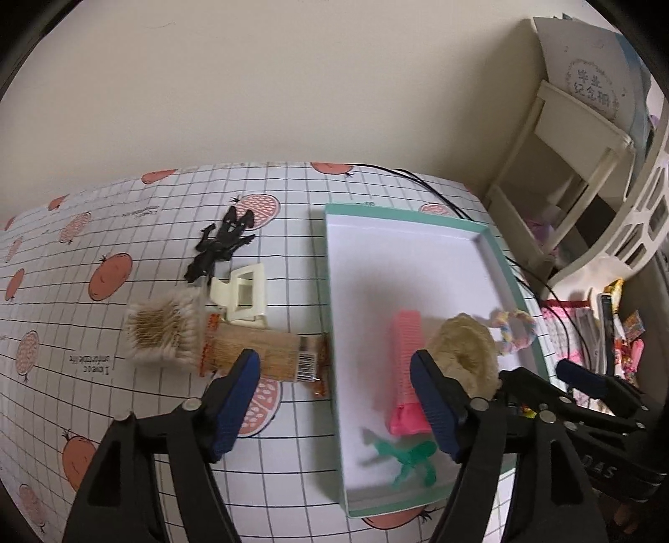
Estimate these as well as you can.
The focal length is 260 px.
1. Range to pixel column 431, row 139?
~387 millimetres
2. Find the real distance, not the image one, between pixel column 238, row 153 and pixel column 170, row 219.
~183 millimetres
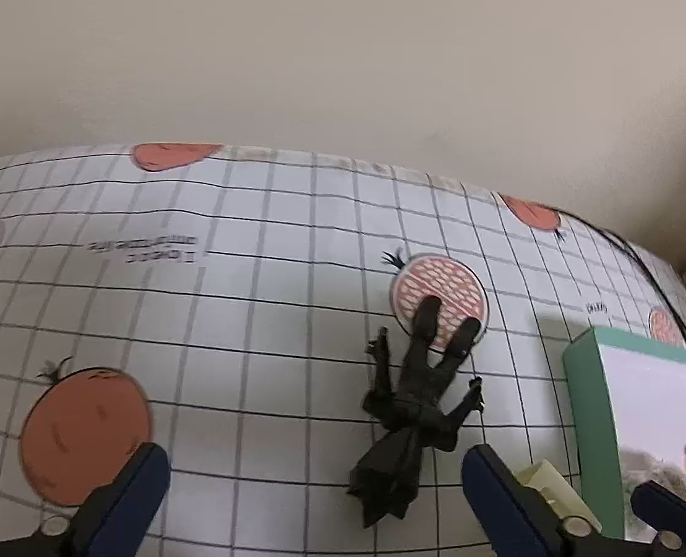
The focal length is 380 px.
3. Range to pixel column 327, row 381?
~168 millimetres
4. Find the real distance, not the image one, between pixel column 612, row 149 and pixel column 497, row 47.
~161 millimetres
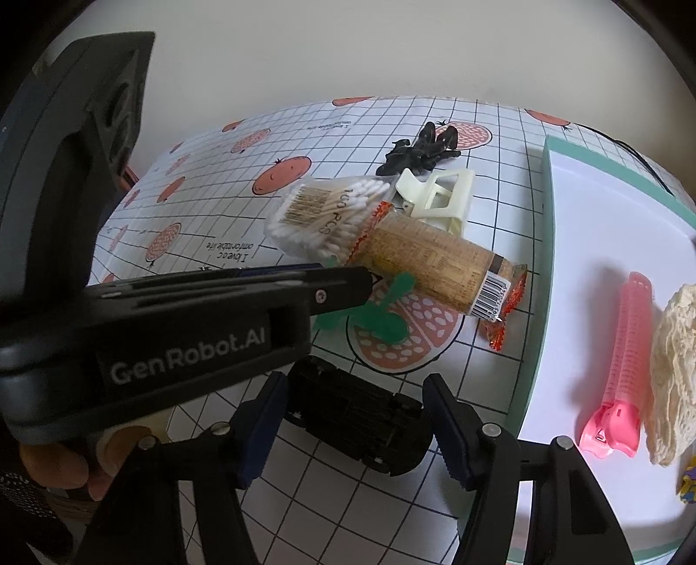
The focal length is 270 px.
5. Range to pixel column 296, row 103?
~407 millimetres
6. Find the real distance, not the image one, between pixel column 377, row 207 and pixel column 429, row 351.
~90 millimetres
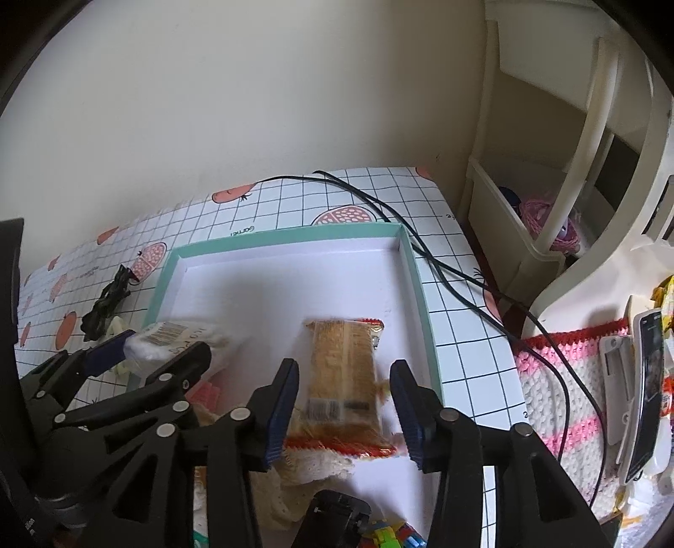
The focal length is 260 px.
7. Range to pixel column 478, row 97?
~250 millimetres
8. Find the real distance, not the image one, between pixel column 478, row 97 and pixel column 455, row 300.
~311 millimetres
